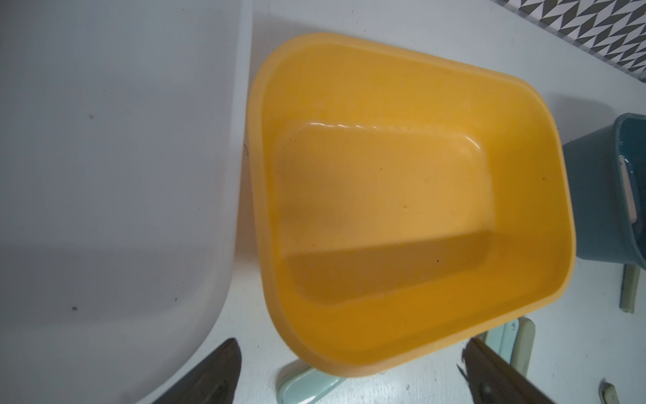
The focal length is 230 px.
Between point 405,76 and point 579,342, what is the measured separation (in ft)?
1.225

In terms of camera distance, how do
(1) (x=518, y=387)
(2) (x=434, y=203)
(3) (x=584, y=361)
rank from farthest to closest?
(3) (x=584, y=361)
(2) (x=434, y=203)
(1) (x=518, y=387)

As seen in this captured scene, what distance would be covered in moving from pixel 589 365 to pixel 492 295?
252 millimetres

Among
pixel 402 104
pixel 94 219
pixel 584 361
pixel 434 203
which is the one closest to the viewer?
pixel 94 219

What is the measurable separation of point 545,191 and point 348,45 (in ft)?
0.697

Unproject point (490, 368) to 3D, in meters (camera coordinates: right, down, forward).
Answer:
(0.052, 0.050, 0.077)

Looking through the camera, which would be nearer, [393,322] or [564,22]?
[393,322]

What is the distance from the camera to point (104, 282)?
127mm

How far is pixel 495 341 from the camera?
221 millimetres

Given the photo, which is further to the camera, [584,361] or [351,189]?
[584,361]

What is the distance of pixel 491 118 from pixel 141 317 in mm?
314

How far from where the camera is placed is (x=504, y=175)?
238 mm

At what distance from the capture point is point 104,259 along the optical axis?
12.8cm

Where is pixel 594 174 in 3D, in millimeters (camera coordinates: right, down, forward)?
(289, -40, 253)

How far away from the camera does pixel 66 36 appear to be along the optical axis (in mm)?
133

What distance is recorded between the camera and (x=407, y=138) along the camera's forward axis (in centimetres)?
21.1

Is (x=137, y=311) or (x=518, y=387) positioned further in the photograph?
(x=137, y=311)

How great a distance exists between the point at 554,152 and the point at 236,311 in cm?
28.7

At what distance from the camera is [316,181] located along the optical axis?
174 mm

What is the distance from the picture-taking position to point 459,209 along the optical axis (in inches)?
8.90

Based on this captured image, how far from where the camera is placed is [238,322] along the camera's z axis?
0.490 ft

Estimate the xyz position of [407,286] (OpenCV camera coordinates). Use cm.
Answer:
(6.1, 6.0, 19.6)

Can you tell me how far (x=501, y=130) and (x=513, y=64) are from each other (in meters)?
0.137
